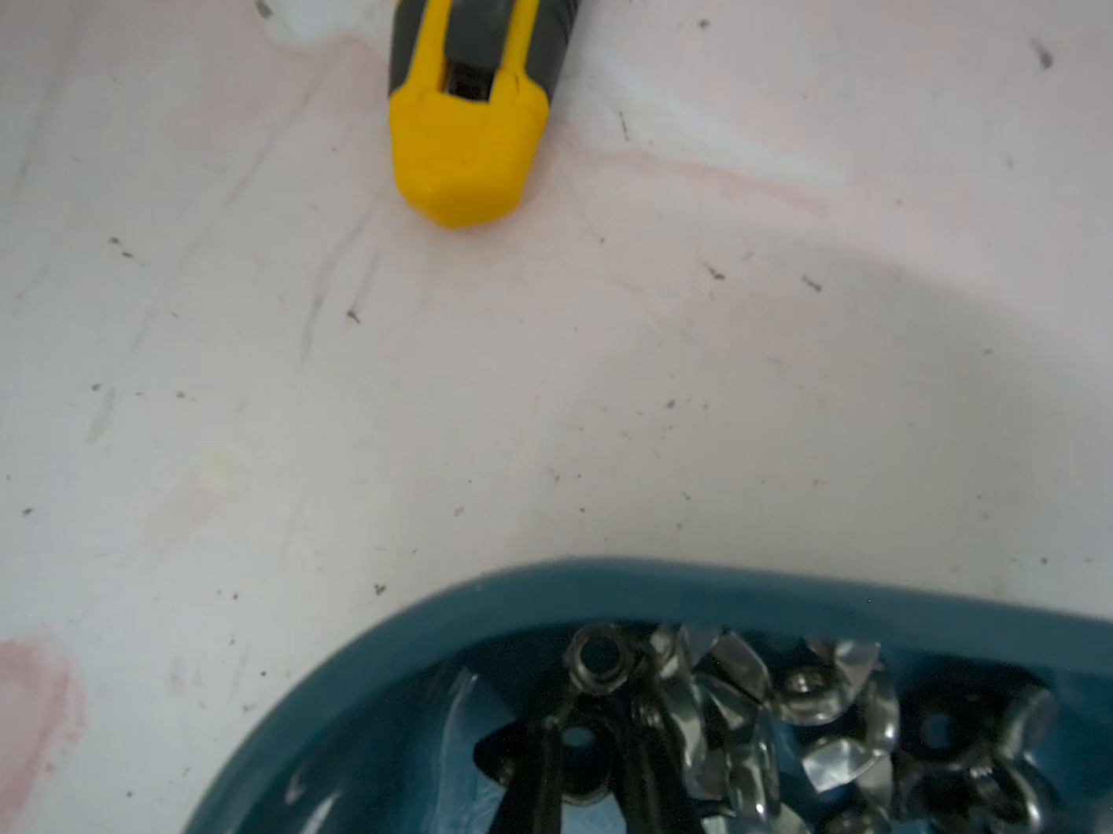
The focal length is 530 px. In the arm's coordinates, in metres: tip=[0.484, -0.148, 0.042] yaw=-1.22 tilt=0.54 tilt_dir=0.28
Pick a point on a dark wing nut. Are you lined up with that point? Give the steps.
Dark wing nut: pixel (579, 756)
Spot straight below the gripper: (593, 734)
Error right in the image ≈ -0.003 m
Error up in the image ≈ -0.004 m
Image right, in the arm's axes = (cos(yaw), sin(yaw)) = (cos(-1.22), sin(-1.22)) = (0.344, -0.939)
Image up, in the arm's axes = (-sin(yaw), cos(yaw)) = (0.939, 0.344)
Move = error right × image right + error up × image up = -0.003 × (0.344, -0.939) + (-0.004) × (0.939, 0.344) = (-0.005, 0.001) m
Target = tip + move = (0.484, -0.148) + (-0.005, 0.001) = (0.479, -0.147) m
Distance to move = √((-0.005)² + 0.001²) = 0.005 m
Lined up (within 0.02 m)? 0.005 < 0.02, so yes
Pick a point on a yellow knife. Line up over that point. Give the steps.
Yellow knife: pixel (467, 123)
Spot straight below the gripper: (593, 734)
Error right in the image ≈ -0.025 m
Error up in the image ≈ 0.113 m
Image right, in the arm's axes = (cos(yaw), sin(yaw)) = (cos(-1.22), sin(-1.22)) = (0.344, -0.939)
Image up, in the arm's axes = (-sin(yaw), cos(yaw)) = (0.939, 0.344)
Move = error right × image right + error up × image up = -0.025 × (0.344, -0.939) + 0.113 × (0.939, 0.344) = (0.098, 0.062) m
Target = tip + move = (0.484, -0.148) + (0.098, 0.062) = (0.582, -0.086) m
Distance to move = √(0.098² + 0.062²) = 0.116 m
Lined up before the move (within 0.02 m)? 0.116 ≥ 0.02, so no
